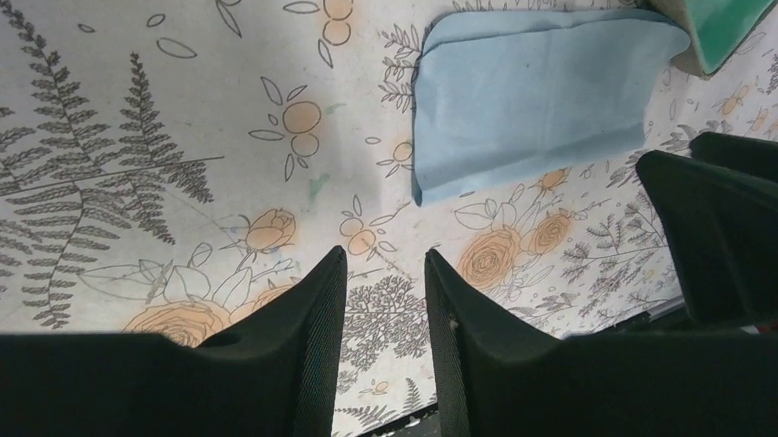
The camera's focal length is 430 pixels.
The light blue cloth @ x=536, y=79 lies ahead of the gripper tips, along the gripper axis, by 0.069 m.
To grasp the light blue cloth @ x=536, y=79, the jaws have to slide right.
